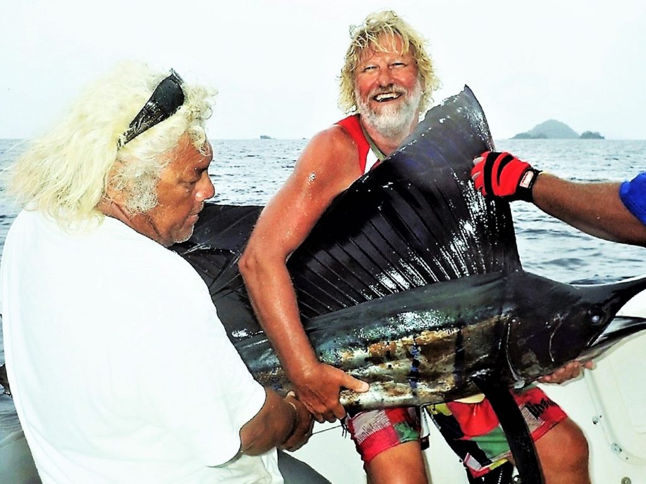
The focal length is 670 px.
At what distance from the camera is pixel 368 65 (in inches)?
81.6

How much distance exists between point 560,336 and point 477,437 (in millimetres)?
411

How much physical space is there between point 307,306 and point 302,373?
9.0 inches

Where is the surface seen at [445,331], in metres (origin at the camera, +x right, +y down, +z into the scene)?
(0.33, 0.24, 1.79)

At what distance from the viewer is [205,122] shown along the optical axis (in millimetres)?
1282

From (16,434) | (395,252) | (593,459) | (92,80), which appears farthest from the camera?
(593,459)

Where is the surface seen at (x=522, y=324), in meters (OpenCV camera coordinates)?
(0.53, 0.22, 1.77)

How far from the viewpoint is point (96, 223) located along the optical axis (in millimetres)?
1106

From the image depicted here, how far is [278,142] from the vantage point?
10.6 ft

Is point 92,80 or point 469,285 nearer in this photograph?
point 92,80

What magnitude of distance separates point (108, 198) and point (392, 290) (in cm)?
95

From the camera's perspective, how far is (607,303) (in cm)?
172

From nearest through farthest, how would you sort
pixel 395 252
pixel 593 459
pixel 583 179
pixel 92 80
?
pixel 92 80
pixel 395 252
pixel 593 459
pixel 583 179

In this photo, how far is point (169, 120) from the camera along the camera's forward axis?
3.87 feet

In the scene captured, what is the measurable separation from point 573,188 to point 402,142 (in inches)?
19.3

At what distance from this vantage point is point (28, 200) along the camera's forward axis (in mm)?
1175

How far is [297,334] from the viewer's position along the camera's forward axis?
176cm

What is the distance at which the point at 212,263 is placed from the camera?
2.08 meters

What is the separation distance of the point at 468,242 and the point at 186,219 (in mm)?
880

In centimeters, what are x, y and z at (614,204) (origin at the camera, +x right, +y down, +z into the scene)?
(71, -9, 162)

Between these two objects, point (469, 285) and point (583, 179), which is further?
point (583, 179)

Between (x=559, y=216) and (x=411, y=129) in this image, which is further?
(x=411, y=129)

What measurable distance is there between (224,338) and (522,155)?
436 cm
